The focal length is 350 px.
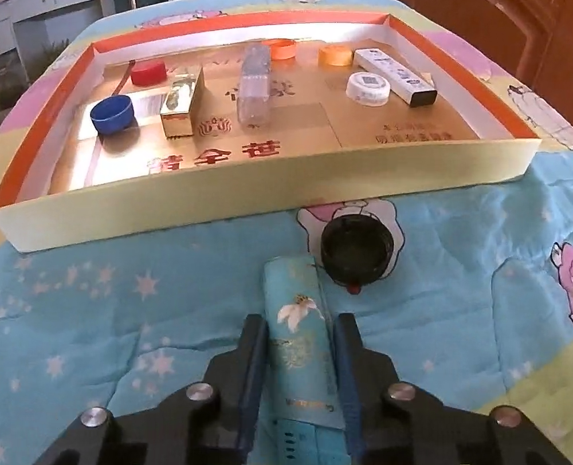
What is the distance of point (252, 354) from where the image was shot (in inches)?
3.79

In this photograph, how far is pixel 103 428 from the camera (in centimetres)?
6.2

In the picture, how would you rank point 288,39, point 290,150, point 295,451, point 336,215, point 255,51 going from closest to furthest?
point 295,451, point 336,215, point 290,150, point 255,51, point 288,39

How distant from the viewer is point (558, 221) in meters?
0.162

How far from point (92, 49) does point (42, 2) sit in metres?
1.515

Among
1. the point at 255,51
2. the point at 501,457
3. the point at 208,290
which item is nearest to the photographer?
the point at 501,457

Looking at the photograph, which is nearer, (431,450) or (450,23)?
(431,450)

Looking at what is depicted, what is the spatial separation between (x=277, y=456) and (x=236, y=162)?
0.109m

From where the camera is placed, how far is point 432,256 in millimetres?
148

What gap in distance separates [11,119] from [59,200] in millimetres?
212

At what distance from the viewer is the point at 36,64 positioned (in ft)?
4.490

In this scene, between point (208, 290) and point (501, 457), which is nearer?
point (501, 457)

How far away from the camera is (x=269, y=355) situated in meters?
0.115

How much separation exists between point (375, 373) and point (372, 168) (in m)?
0.097

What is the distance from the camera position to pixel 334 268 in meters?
0.138

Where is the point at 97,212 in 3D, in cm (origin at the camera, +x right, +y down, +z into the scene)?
(-8.4, -0.9, 14.0)

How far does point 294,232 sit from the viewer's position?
0.156m

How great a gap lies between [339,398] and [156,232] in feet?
0.354

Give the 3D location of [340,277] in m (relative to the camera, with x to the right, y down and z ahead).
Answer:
(0.022, 0.018, 0.139)

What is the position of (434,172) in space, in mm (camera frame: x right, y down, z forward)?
(74, -30, 164)

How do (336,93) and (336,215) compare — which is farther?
(336,93)

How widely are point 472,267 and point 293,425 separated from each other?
10.4 centimetres

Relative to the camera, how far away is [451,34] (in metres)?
0.385
